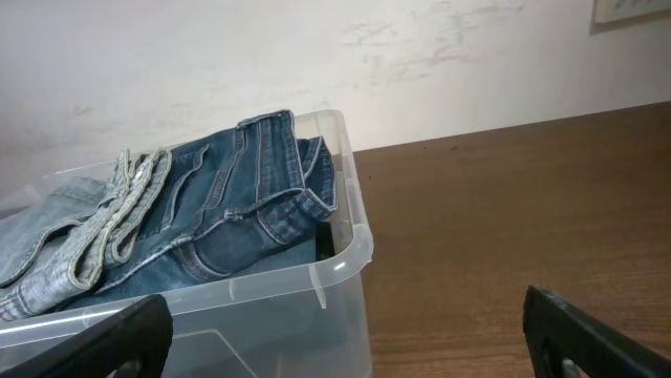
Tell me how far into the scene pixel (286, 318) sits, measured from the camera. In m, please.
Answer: About 0.220 metres.
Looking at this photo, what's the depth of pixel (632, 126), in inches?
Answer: 20.0 inches from the camera.
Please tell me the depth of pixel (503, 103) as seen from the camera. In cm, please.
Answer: Around 57.6 centimetres.
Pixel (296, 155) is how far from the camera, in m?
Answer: It's roughly 0.314 metres from the lens.
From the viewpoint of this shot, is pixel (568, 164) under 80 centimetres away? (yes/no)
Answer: yes
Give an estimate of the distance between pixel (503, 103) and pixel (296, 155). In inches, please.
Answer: Approximately 17.0 inches.
